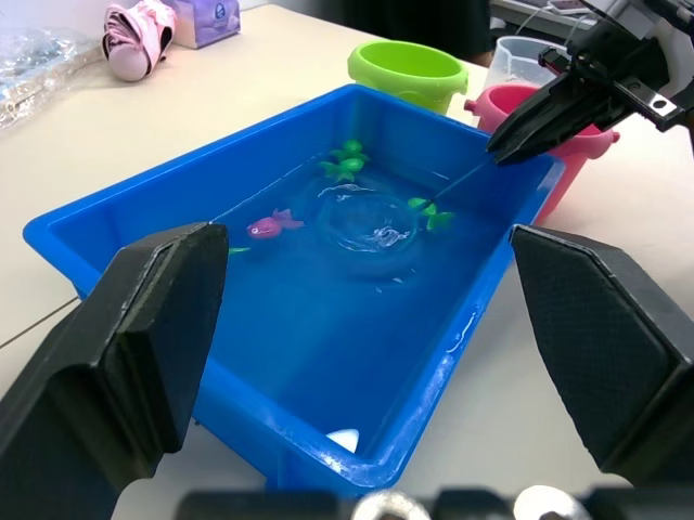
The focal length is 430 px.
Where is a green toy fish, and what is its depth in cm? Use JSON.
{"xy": [437, 221], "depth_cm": 33.0}
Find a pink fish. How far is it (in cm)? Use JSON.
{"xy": [268, 226], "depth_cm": 29.9}
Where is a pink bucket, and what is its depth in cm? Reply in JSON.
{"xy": [593, 148], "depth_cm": 28.0}
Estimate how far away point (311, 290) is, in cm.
26.5
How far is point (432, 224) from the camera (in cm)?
32.6
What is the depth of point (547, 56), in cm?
30.5
